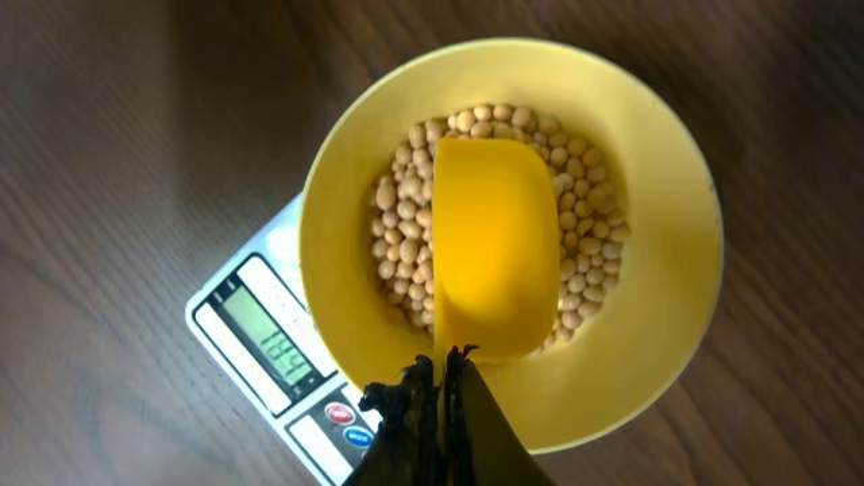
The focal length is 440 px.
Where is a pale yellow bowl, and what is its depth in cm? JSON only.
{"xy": [571, 392], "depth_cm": 14.4}
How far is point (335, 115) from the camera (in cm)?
20.6
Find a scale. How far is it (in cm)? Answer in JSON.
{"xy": [250, 323], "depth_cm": 20.9}
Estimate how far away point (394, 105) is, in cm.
12.9
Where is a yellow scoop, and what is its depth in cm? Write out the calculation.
Location: (496, 213)
Edges: (496, 141), (496, 359)
Apparent size = 359 − 141 = 218 px
True size ≈ 6.3 cm
Depth = focal length × true size / apparent size = 440 × 6.3 / 218 = 12.7 cm
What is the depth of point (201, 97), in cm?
21.3
